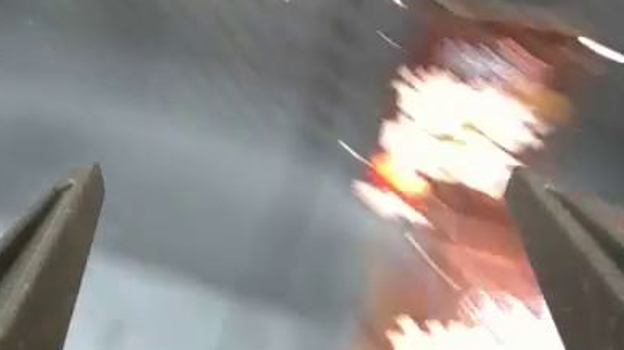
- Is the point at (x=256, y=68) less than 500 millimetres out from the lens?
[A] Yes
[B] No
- [A] Yes
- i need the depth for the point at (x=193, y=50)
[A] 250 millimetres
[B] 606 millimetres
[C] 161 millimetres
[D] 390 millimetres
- [D] 390 millimetres
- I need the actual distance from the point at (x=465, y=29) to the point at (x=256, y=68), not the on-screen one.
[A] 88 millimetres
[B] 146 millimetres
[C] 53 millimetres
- [B] 146 millimetres
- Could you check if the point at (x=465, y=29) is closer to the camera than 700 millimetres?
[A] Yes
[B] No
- [A] Yes
